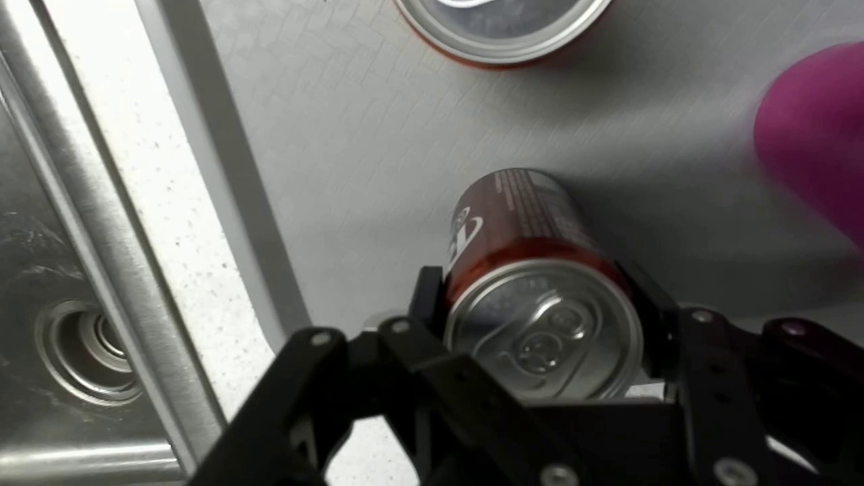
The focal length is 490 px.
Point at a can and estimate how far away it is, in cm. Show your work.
Pixel: (544, 325)
Edge pixels: (445, 284), (625, 284)
Apparent size = 625 − 445 = 180 px
True size ≈ 4.9 cm
Depth = focal length × true size ÷ apparent size = 490 × 4.9 ÷ 180 = 13.3 cm
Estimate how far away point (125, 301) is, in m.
0.279
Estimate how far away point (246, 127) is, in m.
0.231
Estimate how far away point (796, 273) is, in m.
0.223
